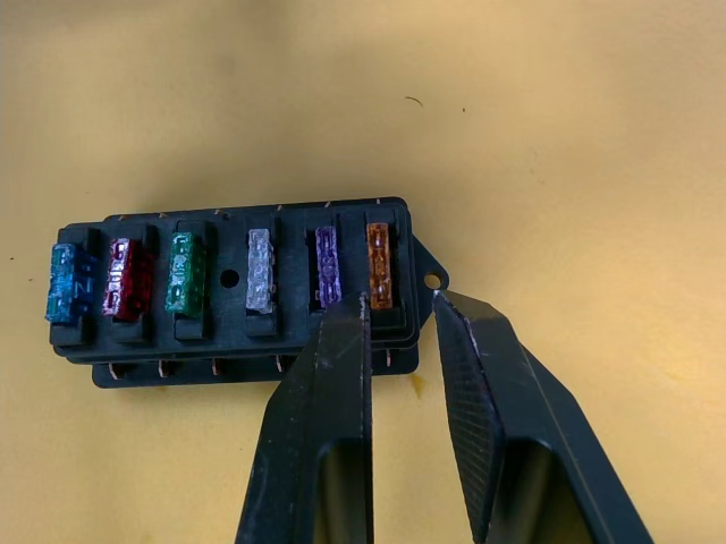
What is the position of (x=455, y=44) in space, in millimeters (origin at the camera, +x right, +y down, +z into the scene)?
(31, -77, 150)

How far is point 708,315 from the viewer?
12.8cm

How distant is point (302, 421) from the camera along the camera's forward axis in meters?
0.063

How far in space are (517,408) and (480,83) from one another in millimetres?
119

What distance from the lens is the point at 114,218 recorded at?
4.73 inches

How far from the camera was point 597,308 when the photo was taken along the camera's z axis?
130 millimetres

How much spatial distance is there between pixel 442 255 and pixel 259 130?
72mm

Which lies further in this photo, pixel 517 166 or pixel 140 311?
pixel 517 166

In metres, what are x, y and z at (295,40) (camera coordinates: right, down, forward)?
(-0.023, -0.080, 0.152)

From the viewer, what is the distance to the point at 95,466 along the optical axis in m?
0.127

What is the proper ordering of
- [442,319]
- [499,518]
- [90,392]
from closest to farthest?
[499,518], [442,319], [90,392]

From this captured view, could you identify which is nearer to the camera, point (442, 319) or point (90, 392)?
point (442, 319)

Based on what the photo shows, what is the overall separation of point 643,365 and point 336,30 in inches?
5.66

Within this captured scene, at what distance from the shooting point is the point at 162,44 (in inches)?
5.97

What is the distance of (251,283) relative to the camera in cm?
11.0

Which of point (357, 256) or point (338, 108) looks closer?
point (357, 256)

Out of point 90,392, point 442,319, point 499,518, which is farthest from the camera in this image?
point 90,392

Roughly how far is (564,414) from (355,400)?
30 millimetres

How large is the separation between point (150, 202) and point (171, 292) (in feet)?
0.165

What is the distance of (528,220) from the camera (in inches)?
5.37

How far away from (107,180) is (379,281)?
9.9 centimetres

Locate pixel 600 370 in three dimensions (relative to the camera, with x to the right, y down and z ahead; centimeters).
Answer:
(6.7, 2.8, 12.6)

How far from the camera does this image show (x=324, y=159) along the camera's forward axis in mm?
144
